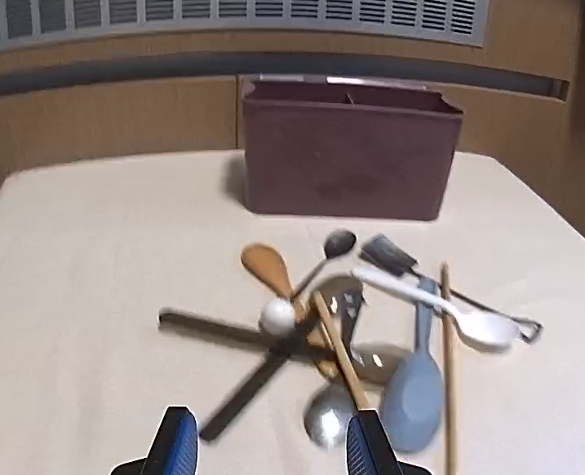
### Say which is nearer to the lens: the blue-grey rice paddle at (412, 387) or the cream cloth at (72, 326). Answer in a sentence.
Between the blue-grey rice paddle at (412, 387) and the cream cloth at (72, 326), the lens is nearest to the blue-grey rice paddle.

### Tell me how far into the scene the wooden spoon at (268, 267) sits, measured from the camera. Answer in a sentence.
The z-distance from the camera to the wooden spoon at (268, 267) is 366 mm.

### Are the camera and the white spoon at (477, 328) separated by more than 500 mm?
no

### Find out if the surface at (65, 244) is farther than 700 mm from the camera
no

### what is the distance from camera to the maroon holder at (349, 159) minus the distance to the chopstick at (447, 358)
Answer in a sentence.
The difference in camera distance, the maroon holder at (349, 159) minus the chopstick at (447, 358), is 119 mm.

